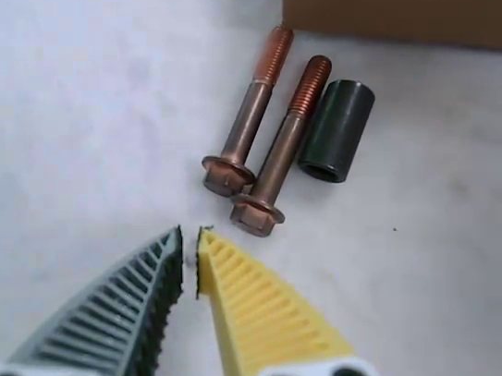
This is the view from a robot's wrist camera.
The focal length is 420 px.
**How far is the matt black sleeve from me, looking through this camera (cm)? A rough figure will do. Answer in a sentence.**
The matt black sleeve is at a depth of 15 cm.

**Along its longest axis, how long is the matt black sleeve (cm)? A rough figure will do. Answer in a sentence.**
Lengthwise, the matt black sleeve comes in at around 4 cm.

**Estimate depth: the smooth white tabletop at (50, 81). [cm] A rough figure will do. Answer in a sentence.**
In camera coordinates, the smooth white tabletop has a depth of 19 cm.

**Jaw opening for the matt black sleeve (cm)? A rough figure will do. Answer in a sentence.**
The physical width of the matt black sleeve comes out to 2 cm.

